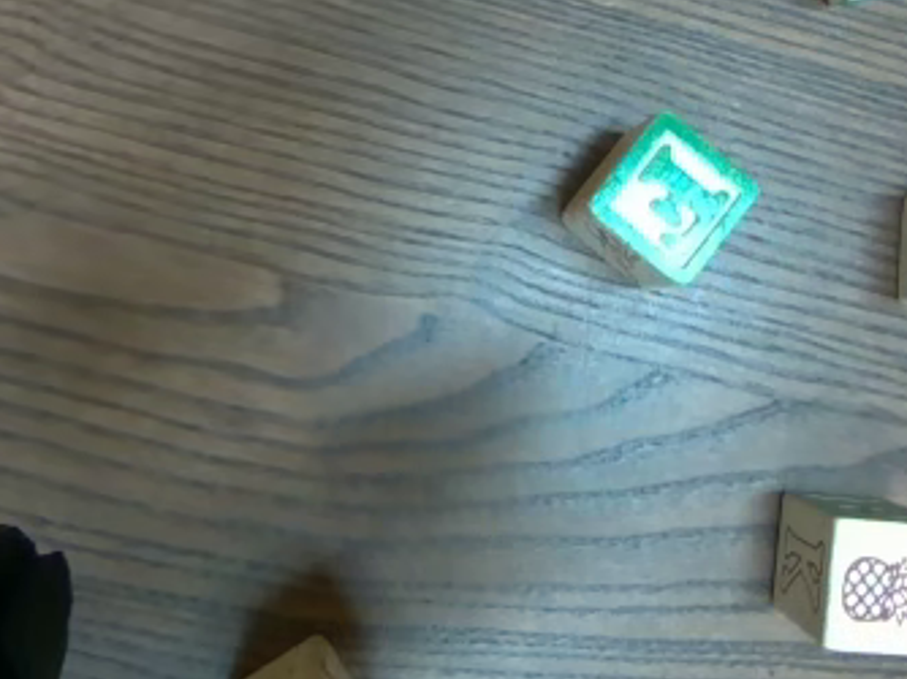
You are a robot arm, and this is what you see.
- the green-faced cube @ <661, 207> width estimate: 32 mm
